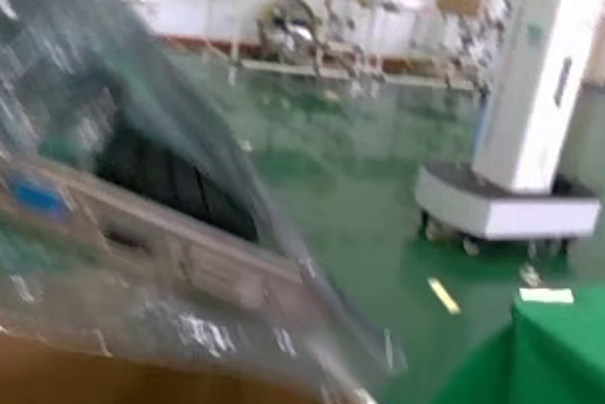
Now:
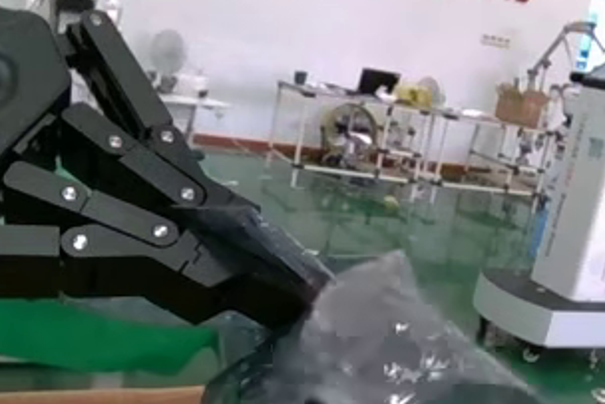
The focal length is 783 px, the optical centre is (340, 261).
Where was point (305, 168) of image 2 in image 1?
[243, 65]
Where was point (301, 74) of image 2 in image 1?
out of view
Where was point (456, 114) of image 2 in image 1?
[396, 5]
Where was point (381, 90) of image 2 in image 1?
out of view
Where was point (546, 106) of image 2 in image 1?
out of view
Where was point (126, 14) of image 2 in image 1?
out of view
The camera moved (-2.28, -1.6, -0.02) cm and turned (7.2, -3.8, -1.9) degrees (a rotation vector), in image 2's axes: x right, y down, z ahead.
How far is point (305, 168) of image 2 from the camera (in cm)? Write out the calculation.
Match in image 1: (243, 65)
Lens distortion: small
Without the rotation = (243, 65) rotated by (-7.2, 3.8, 1.9) degrees = (302, 166)
Disparity in x = 302 - 305 = -3 px, too small to triangulate
Depth by eye ≈ 522.7 cm
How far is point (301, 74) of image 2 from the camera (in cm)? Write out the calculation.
Match in image 1: out of view, so can't triangulate
Depth by eye ≈ 530.4 cm
